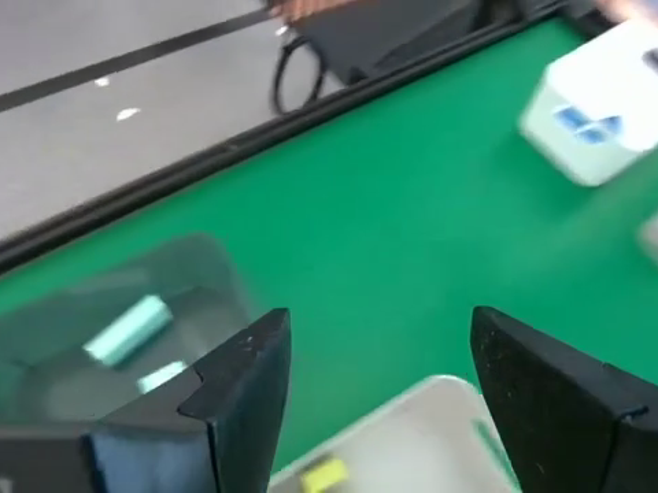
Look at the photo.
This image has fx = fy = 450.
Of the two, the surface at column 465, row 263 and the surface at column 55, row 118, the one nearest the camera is the surface at column 465, row 263.
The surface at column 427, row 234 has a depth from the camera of 46.2 cm.
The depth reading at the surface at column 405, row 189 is 48.4 cm.
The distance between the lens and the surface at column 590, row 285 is 46.0 cm.
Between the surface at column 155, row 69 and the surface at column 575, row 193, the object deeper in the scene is the surface at column 155, row 69.
